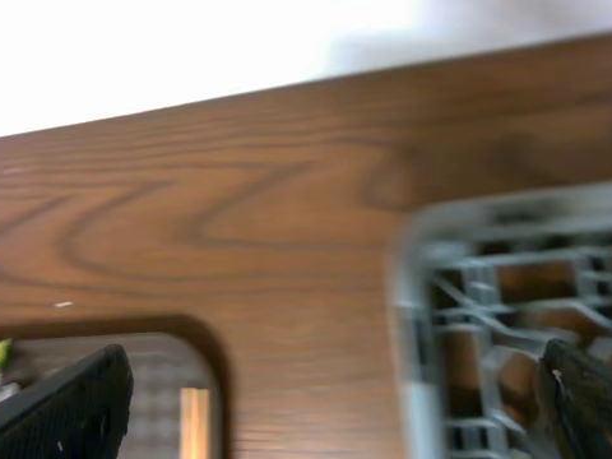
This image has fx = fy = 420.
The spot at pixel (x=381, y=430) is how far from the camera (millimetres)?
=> 249
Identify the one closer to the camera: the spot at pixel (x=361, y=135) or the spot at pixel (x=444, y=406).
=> spot at pixel (x=444, y=406)
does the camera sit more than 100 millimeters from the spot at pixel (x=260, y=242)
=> Yep
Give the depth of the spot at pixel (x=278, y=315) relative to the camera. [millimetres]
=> 281
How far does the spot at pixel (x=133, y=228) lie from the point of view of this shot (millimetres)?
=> 326
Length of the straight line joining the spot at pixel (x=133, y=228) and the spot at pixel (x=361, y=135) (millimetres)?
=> 188
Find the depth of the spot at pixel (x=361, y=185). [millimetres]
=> 286
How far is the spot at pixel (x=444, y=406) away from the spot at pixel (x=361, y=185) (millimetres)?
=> 147
